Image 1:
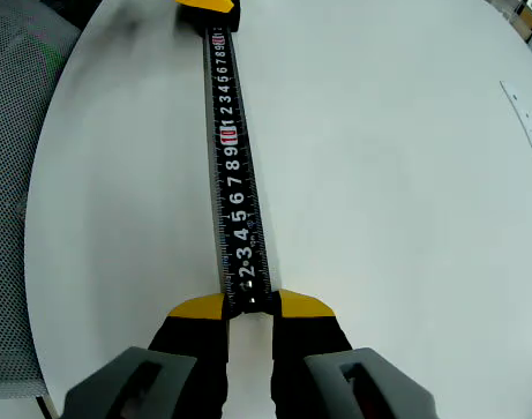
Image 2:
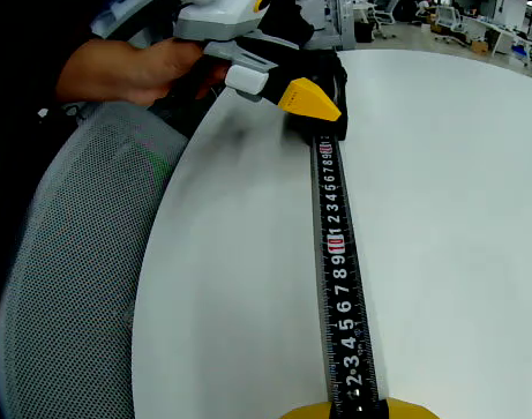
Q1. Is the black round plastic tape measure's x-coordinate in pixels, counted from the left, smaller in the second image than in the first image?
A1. no

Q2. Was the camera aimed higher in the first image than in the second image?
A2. no

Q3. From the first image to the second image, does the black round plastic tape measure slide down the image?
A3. yes

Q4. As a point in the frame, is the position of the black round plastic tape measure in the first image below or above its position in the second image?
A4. above

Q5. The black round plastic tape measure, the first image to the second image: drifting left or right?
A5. right

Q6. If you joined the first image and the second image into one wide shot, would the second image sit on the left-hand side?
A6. yes

